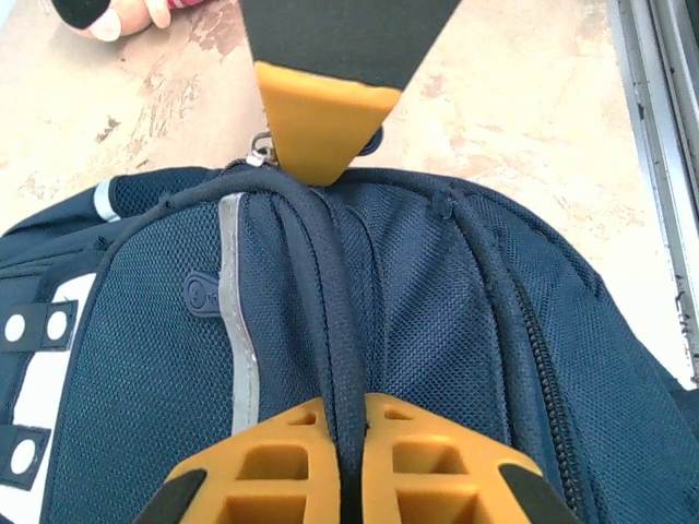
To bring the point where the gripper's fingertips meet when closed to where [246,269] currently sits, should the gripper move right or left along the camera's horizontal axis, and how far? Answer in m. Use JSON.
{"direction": "left", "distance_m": 0.027}

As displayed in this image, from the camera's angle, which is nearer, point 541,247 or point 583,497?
point 583,497

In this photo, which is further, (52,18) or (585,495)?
(52,18)

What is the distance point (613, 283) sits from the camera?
8.89 inches

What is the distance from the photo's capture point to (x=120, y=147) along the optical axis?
39.1 cm

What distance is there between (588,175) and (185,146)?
0.310 meters

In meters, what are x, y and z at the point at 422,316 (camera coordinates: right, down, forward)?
(0.019, 0.014, 0.104)

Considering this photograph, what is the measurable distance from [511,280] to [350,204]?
4.9 cm

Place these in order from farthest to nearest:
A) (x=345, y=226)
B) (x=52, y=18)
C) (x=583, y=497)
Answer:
(x=52, y=18) > (x=345, y=226) > (x=583, y=497)

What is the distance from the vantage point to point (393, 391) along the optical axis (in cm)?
9.8

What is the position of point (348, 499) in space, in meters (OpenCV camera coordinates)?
(0.001, 0.038, 0.068)

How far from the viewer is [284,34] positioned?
0.308 feet

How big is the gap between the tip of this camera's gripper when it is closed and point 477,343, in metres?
0.033

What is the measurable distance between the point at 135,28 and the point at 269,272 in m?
0.461

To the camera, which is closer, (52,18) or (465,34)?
(465,34)

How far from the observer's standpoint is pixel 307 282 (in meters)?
0.089

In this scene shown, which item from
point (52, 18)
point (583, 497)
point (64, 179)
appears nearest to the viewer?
point (583, 497)

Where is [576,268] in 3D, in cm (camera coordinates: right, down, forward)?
(6.5, 0.2, 11.9)

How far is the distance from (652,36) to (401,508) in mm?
353

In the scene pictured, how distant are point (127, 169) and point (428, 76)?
0.883 feet

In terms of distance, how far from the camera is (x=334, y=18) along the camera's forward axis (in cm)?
9.3

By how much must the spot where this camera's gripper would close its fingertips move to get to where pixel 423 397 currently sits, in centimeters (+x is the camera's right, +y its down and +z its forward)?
(1.7, -0.3, 0.3)

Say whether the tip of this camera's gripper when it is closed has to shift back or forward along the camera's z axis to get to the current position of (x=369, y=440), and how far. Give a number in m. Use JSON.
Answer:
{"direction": "back", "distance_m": 0.023}

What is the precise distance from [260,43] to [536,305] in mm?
89

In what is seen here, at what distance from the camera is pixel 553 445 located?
90mm

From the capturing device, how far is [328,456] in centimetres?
6.6

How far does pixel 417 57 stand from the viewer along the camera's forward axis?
10.1 cm
